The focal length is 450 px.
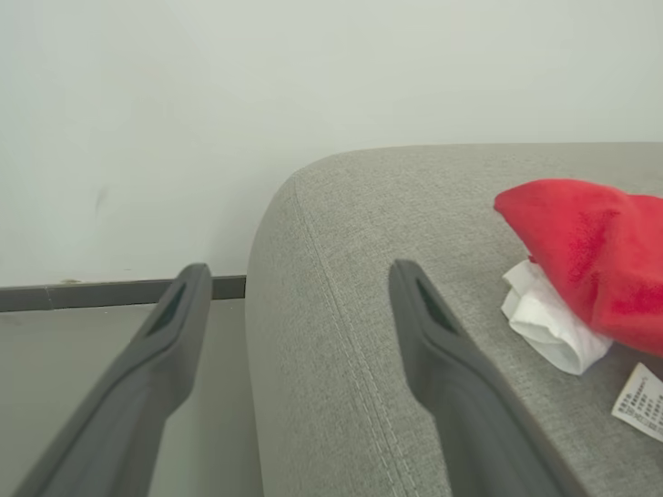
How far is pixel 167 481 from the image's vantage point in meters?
0.495

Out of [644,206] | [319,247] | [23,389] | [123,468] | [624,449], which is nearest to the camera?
[123,468]

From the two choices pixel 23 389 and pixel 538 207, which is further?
pixel 23 389

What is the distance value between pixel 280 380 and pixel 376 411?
0.347 ft

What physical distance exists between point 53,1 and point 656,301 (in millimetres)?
602

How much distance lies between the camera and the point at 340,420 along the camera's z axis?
0.227 m

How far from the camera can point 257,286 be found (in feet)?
1.324

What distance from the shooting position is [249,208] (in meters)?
0.680

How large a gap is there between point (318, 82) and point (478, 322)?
454 mm

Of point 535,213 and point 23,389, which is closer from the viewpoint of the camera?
point 535,213

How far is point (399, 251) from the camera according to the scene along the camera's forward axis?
0.285 metres

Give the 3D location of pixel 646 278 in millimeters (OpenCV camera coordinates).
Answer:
(116, 12, 178)

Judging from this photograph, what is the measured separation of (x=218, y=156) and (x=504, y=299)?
0.478 metres

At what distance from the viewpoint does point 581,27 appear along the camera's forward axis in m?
0.632

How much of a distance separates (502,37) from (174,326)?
2.129 ft

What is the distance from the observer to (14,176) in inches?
22.48

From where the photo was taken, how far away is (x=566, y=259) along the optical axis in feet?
0.661

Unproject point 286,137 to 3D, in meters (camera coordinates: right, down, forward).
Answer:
(-0.063, -0.151, 0.632)

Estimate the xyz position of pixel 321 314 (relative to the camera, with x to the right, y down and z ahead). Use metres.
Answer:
(-0.006, 0.041, 0.279)

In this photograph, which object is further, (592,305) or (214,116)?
(214,116)

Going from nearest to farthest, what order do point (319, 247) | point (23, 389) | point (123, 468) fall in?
point (123, 468) → point (319, 247) → point (23, 389)

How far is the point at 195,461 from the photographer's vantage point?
0.524 meters

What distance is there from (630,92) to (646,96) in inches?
1.19
